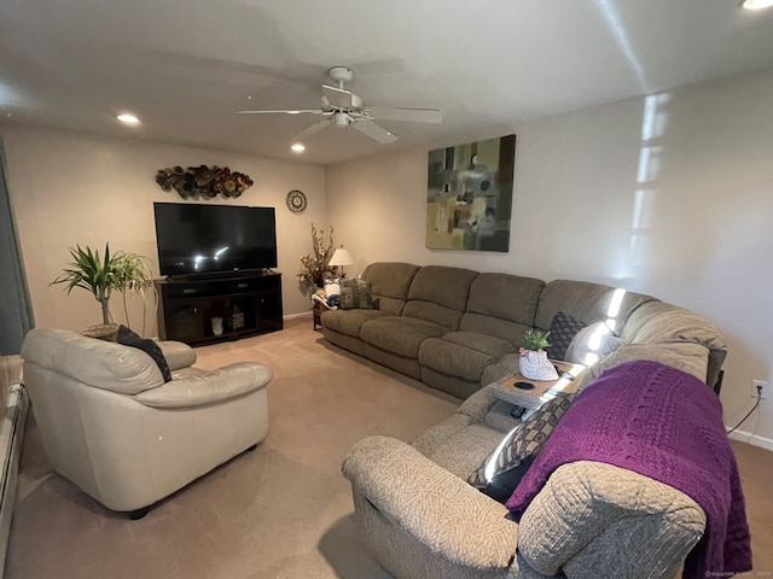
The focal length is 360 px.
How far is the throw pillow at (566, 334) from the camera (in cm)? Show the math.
Endpoints: (576, 318), (549, 357)
Actual size ≈ 34.1 cm
Apparent size = sqrt((576 - 549)^2 + (357 - 318)^2) = 47 px
Depth = focal length * actual size / apparent size = 360 * 34.1 / 47 = 261.2 cm
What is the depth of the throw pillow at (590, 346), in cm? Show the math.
Endpoints: (565, 360), (614, 331)
Actual size ≈ 35.2 cm
Apparent size = sqrt((614 - 565)^2 + (360 - 331)^2) = 57 px
Depth = focal length * actual size / apparent size = 360 * 35.2 / 57 = 222.3 cm
